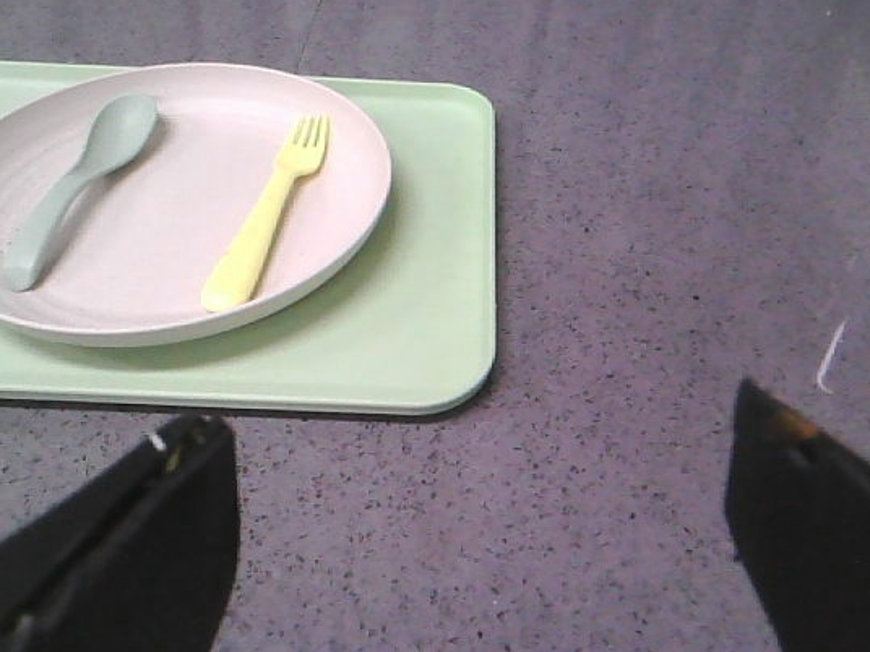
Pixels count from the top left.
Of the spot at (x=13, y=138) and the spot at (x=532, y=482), the spot at (x=13, y=138) is higher.
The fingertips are 17 cm off the counter.
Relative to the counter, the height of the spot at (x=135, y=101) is 2 cm.
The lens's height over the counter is 28 cm.
